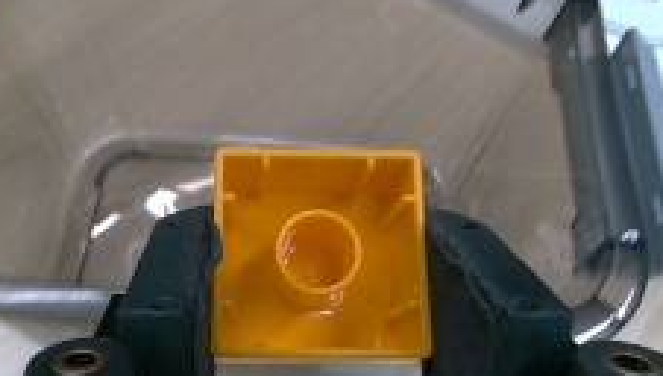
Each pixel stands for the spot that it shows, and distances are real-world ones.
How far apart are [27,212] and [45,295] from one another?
144 millimetres

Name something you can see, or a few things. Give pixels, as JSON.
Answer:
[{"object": "orange building brick", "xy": [321, 251]}]

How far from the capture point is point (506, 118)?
0.285 metres

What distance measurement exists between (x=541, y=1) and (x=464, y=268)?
190mm

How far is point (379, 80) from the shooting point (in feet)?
1.035

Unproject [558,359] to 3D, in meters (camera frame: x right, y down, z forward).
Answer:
(0.027, 0.020, 0.077)

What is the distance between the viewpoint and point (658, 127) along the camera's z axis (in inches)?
8.70

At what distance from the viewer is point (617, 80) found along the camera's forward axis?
0.778 feet

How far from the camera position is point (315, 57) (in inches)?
11.98

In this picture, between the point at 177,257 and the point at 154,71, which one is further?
the point at 154,71

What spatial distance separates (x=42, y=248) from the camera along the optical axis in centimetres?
30.5

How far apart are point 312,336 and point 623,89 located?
0.174 m

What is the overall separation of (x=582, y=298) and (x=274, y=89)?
19.1 centimetres

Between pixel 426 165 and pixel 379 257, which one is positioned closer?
pixel 379 257

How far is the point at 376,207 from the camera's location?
126 mm

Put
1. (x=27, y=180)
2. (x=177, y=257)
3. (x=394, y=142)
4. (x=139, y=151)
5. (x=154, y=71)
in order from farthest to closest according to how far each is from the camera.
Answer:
(x=394, y=142) → (x=139, y=151) → (x=154, y=71) → (x=27, y=180) → (x=177, y=257)

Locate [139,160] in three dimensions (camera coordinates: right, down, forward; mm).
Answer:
(-103, -15, 335)

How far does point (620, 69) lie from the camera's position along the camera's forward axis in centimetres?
24.0
